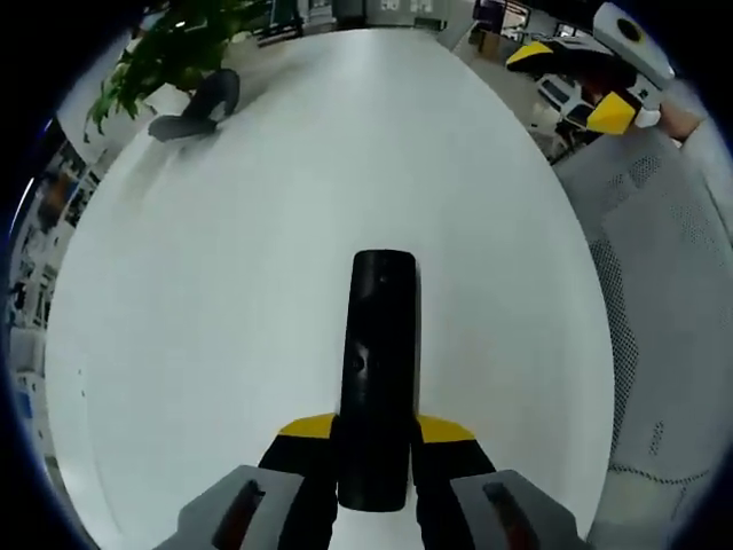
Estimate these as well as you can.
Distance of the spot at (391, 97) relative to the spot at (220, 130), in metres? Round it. Just about 0.25m.
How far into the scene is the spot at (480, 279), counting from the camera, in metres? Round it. Approximately 0.15m.
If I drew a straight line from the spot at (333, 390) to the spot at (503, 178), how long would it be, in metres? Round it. Straight line: 0.22m.
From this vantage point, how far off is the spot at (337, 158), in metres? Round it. Maybe 0.19m.
